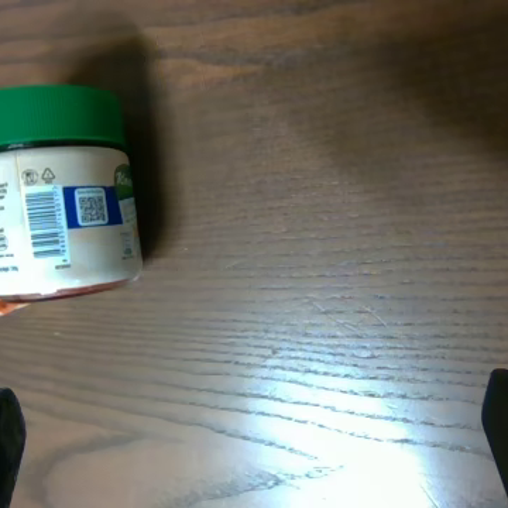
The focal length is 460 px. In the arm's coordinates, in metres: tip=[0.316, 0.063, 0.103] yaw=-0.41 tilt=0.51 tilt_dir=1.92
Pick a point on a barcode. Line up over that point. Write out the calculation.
Barcode: pixel (43, 198)
Spot straight below the gripper: (337, 314)
Offset right in the image ~ -0.103 m
Offset up in the image ~ 0.050 m
Image right, in the arm's axes = (cos(yaw), sin(yaw)) = (cos(-0.41), sin(-0.41)) = (0.917, -0.399)
Image up, in the arm's axes = (-sin(yaw), cos(yaw)) = (0.399, 0.917)
Move = offset right * image right + offset up * image up = -0.103 * (0.917, -0.399) + 0.050 * (0.399, 0.917) = (-0.075, 0.087) m
Target = tip + move = (0.316, 0.063) + (-0.075, 0.087) = (0.241, 0.150) m
Distance to move = sqrt((-0.075)**2 + 0.087**2) = 0.115 m
Lined up already (within 0.02 m)? 0.115 >= 0.02, so no
